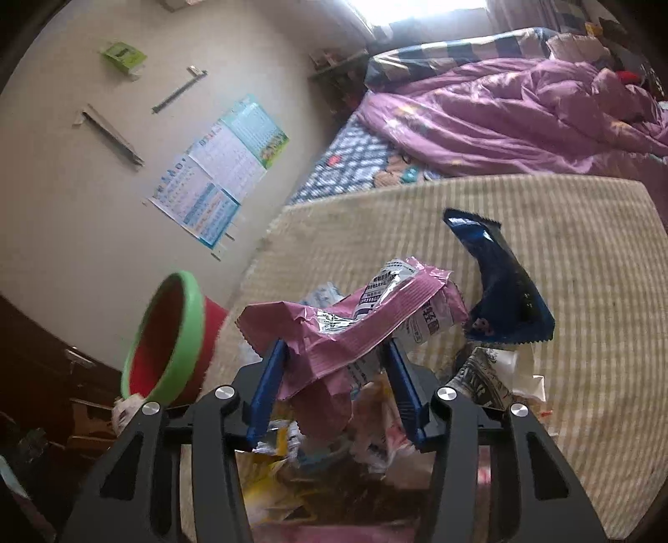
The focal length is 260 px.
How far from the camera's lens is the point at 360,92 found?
2.113m

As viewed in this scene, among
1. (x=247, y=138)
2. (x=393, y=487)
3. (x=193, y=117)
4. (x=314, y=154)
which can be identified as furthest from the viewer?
(x=314, y=154)

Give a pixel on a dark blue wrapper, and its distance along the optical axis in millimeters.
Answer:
[501,283], 132 millimeters

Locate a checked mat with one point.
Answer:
(584, 292)

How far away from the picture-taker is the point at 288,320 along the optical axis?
0.124 meters

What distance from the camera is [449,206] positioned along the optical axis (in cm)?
23.8

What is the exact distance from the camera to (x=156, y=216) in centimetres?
121.1

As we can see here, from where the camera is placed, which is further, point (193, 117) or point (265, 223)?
point (265, 223)

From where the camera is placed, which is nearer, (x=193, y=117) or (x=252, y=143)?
(x=193, y=117)

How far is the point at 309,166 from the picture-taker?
2.157 m

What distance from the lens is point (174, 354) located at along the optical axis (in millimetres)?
256

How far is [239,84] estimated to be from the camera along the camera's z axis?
145.0 cm

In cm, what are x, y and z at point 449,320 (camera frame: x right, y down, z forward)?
(6.2, 2.1, 12.9)

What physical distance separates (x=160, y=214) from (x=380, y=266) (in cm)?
151.3

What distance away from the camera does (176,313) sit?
0.424 meters

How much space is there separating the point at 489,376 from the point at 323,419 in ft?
0.309

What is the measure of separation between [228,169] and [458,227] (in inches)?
70.09

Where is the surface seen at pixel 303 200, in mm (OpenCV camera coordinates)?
(-129, -337, 1019)

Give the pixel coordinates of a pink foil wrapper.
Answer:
(347, 330)

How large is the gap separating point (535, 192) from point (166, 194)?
5.474 feet
